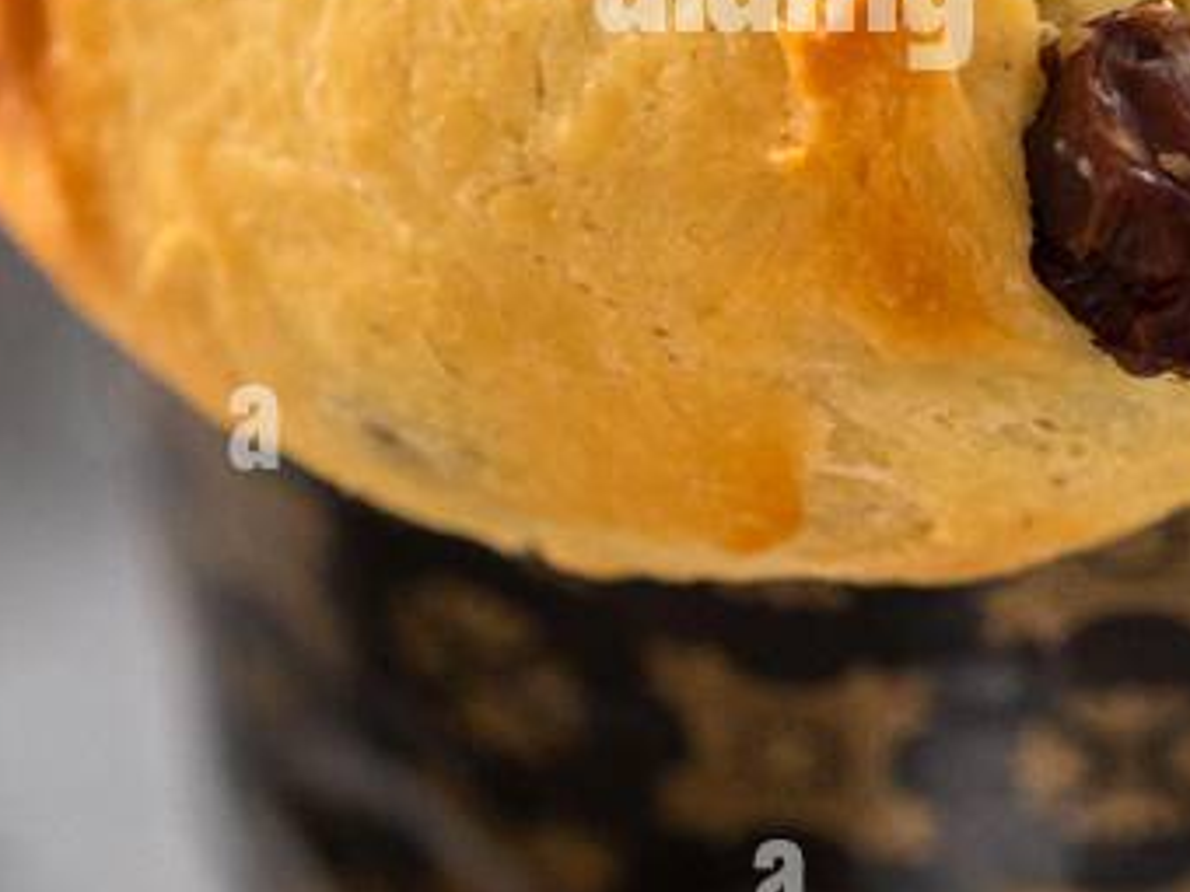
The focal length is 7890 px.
direct distance the dark raisin at [1160, 190]–the muffin at [953, 299]: 0.8 cm
